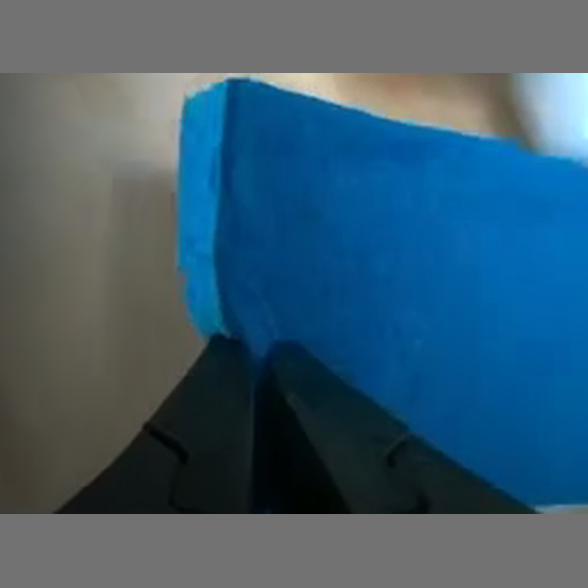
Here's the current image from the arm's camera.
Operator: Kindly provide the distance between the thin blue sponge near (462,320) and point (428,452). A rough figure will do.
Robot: 6 centimetres
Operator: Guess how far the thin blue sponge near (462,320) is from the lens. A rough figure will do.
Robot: 13 centimetres
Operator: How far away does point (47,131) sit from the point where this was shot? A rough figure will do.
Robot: 13 centimetres
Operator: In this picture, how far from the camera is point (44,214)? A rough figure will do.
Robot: 13 centimetres
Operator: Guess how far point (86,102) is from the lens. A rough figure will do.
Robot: 13 centimetres
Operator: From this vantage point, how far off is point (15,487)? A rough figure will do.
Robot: 13 centimetres
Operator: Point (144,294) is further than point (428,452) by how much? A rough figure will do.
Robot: 7 centimetres
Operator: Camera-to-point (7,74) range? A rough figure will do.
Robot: 13 centimetres
